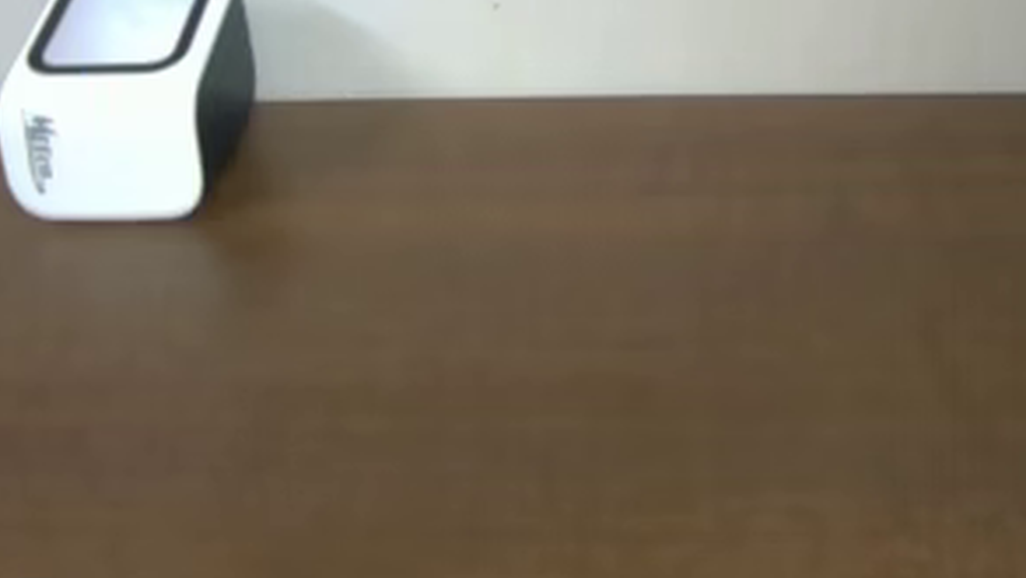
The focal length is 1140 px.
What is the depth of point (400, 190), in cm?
53.8
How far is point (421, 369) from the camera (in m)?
0.414
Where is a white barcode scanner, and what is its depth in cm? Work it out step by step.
Location: (124, 106)
Edge pixels: (1, 87), (253, 87)
Size in the image = 253 - 1 = 252 px
True size ≈ 11.4 cm
Depth = focal length × true size / size in the image = 1140 × 11.4 / 252 = 51.6 cm
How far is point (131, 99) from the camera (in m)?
0.491
